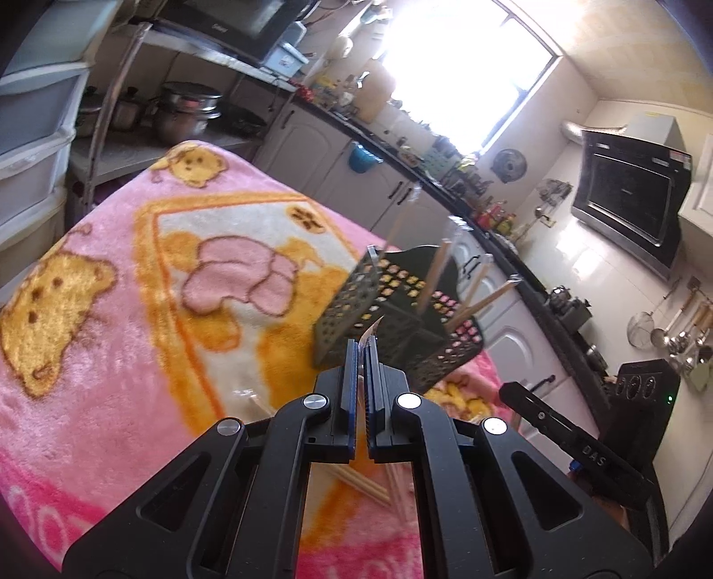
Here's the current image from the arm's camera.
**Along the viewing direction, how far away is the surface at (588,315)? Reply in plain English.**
The surface at (588,315) lies at roughly 0.952 m from the camera.

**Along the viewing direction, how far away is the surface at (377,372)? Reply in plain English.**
The surface at (377,372) lies at roughly 0.099 m from the camera.

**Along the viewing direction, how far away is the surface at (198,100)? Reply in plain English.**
The surface at (198,100) lies at roughly 0.612 m from the camera.

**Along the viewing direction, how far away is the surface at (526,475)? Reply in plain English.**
The surface at (526,475) lies at roughly 0.049 m from the camera.

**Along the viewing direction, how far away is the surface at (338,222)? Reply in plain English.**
The surface at (338,222) lies at roughly 0.628 m from the camera.

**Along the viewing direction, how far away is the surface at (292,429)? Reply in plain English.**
The surface at (292,429) lies at roughly 0.066 m from the camera.

